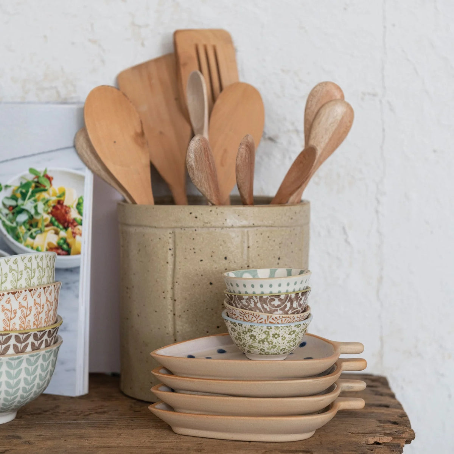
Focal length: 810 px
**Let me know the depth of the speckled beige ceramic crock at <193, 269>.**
73.9 centimeters

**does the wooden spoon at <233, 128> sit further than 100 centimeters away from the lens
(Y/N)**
N

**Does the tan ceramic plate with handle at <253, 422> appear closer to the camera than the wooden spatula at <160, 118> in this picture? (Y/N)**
Y

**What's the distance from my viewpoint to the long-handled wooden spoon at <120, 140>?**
78.4 centimeters

